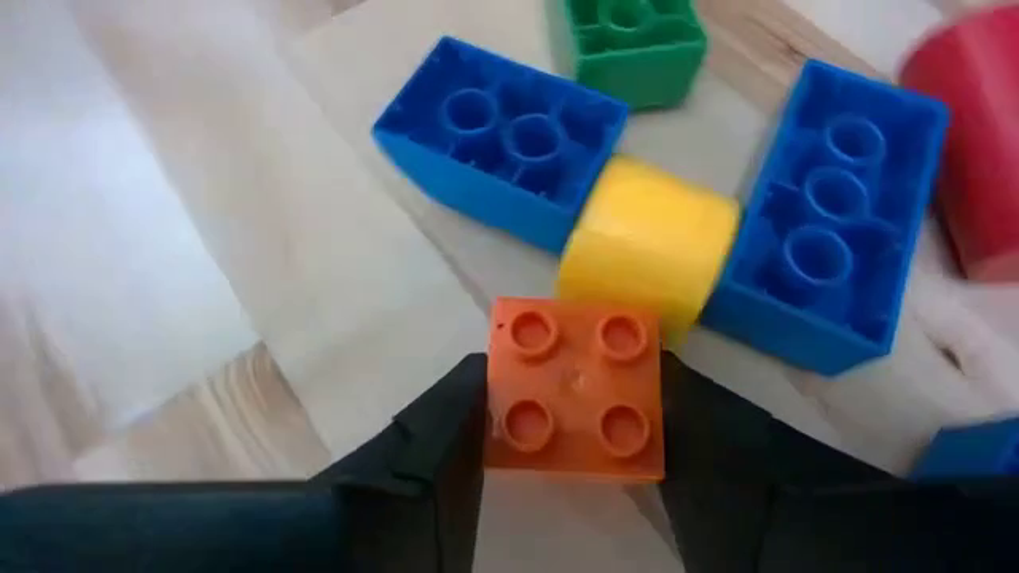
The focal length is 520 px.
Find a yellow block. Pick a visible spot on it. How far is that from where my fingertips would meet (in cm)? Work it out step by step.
Where the fingertips would meet: pixel (562, 381), depth ≈ 11.0 cm
Yellow block: pixel (647, 247), depth ≈ 10.1 cm
Ahead = object depth - fingertip depth = 10.1 - 11.0 = -0.9 cm
Right of the fingertips ≈ 1.6 cm
Down from the fingertips ≈ -2.8 cm
Straight-line distance = sqrt(ahead^2 + right^2 + down^2) = sqrt((-0.9)^2 + 1.6^2 + (-2.8)^2) = 3.3 cm
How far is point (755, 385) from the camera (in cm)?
11.1
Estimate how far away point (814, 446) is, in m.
0.066
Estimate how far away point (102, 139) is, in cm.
13.7
